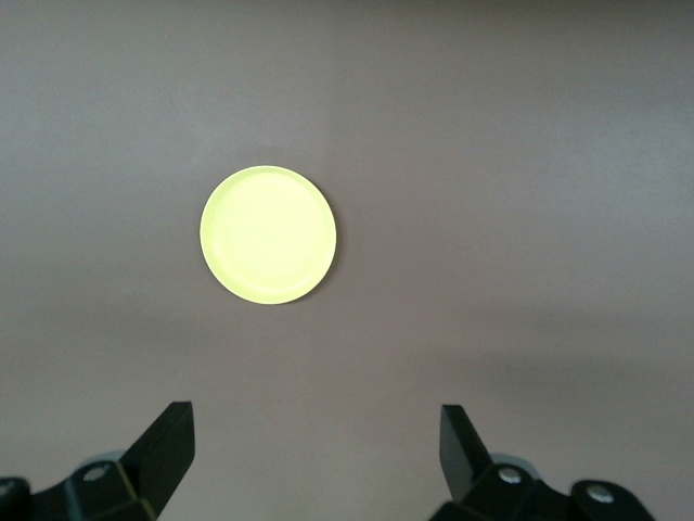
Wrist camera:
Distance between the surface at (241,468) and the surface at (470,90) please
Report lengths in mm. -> It's about 621 millimetres.
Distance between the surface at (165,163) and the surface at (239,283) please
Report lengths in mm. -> It's about 194 millimetres.
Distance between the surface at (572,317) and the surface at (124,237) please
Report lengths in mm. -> It's about 628 millimetres.
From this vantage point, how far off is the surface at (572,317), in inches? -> 21.9 inches.
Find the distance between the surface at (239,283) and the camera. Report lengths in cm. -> Somewhere near 58.3 centimetres.
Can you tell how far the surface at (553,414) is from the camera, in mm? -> It's roughly 575 millimetres from the lens.
